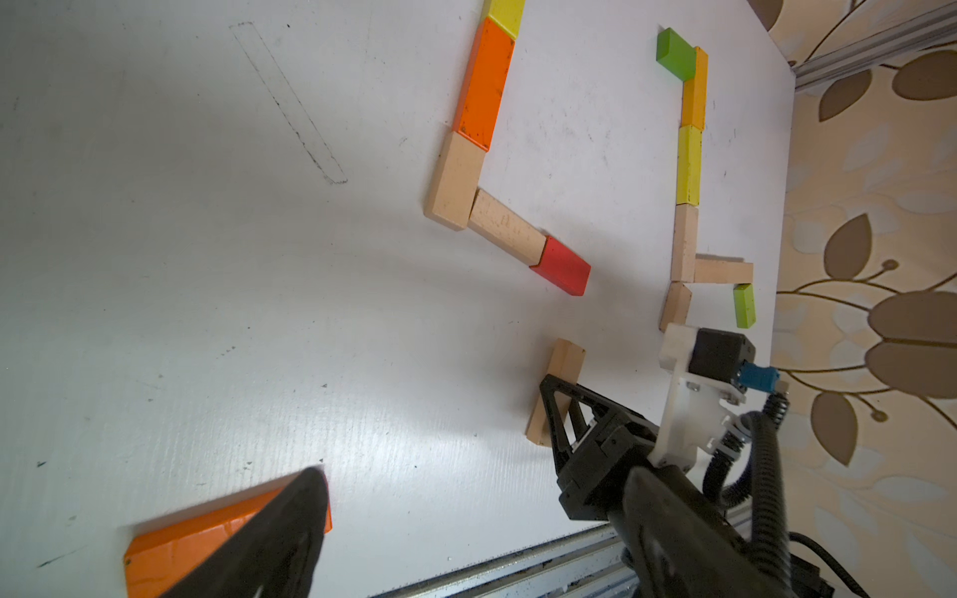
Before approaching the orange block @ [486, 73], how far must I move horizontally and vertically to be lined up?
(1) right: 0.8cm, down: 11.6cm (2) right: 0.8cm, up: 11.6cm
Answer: (2) right: 0.8cm, up: 11.6cm
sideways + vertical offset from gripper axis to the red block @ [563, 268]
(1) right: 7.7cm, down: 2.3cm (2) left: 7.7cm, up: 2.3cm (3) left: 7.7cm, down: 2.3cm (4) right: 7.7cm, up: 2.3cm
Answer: (1) right: 7.7cm, down: 2.3cm
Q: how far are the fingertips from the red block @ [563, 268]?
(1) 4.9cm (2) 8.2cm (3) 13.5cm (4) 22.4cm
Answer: (4) 22.4cm
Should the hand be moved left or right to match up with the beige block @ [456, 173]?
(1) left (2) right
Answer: (1) left
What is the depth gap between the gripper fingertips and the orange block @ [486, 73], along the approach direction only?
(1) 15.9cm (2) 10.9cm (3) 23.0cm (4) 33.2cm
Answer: (3) 23.0cm
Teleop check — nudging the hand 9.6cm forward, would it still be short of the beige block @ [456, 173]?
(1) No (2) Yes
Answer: (2) Yes
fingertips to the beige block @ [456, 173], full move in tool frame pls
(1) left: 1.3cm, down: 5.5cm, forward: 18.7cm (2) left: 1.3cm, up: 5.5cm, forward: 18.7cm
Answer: (2) left: 1.3cm, up: 5.5cm, forward: 18.7cm
